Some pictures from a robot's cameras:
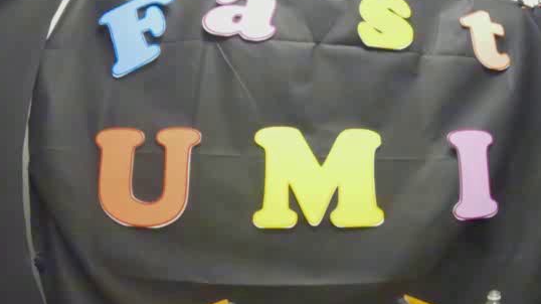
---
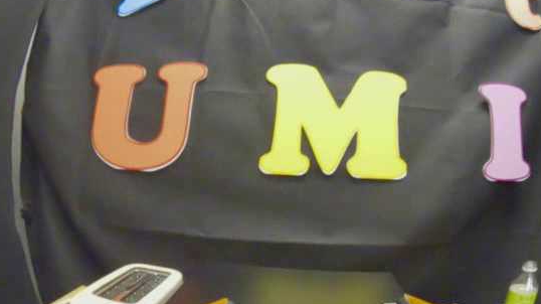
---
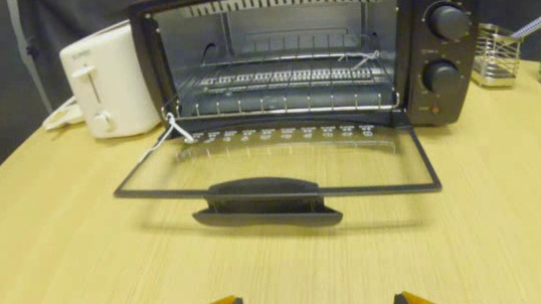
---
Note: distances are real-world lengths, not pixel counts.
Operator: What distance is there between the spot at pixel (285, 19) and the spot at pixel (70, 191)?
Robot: Around 0.376 m.
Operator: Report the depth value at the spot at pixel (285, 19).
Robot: Around 0.439 m.
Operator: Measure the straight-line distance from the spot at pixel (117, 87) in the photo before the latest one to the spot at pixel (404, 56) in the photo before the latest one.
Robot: Around 0.794 m.
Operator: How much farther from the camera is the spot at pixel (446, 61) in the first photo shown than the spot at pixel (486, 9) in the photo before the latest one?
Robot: 0.162 m.
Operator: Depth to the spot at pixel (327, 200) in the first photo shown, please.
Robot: Around 0.878 m.
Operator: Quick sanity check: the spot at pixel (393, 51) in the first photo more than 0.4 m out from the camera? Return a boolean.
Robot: True
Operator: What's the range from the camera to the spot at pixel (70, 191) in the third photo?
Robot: Around 0.321 m.
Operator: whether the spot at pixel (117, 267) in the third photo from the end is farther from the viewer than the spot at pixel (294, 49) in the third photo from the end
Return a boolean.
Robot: False
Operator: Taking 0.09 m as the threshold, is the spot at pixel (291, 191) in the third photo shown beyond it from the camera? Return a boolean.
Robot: True
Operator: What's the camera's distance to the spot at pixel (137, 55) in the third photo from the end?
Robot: Around 1.006 m.
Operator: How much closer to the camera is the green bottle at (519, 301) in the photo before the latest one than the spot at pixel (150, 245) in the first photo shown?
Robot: 0.456 m.
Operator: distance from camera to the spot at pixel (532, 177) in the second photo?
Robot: Around 0.727 m.
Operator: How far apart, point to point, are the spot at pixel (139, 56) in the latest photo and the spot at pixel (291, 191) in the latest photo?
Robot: Around 0.198 m.
